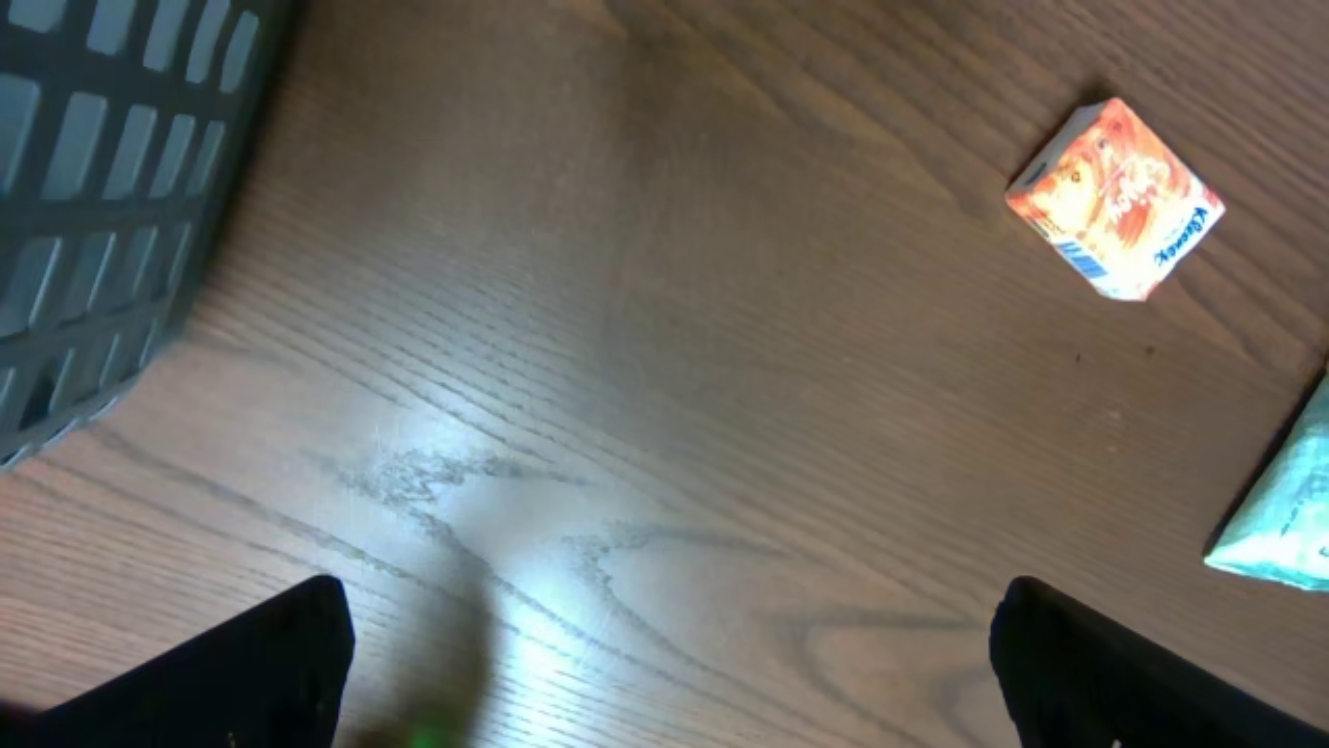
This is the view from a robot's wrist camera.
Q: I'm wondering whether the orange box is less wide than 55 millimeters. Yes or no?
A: no
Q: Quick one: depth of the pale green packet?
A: Estimated at 359 millimeters.
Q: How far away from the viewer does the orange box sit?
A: I'd say 278 millimeters.
